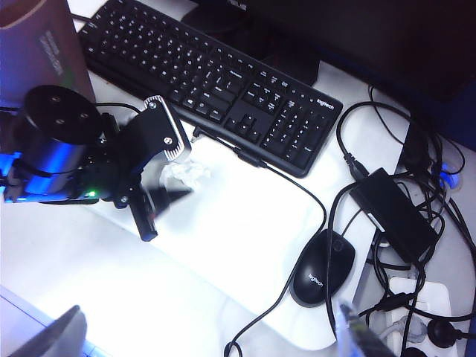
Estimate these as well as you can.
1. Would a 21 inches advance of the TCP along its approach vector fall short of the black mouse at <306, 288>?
no
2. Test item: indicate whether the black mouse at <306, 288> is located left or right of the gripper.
right
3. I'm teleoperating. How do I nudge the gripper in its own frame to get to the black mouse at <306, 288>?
3.3 inches to the right; 10.0 inches down; 8.9 inches forward
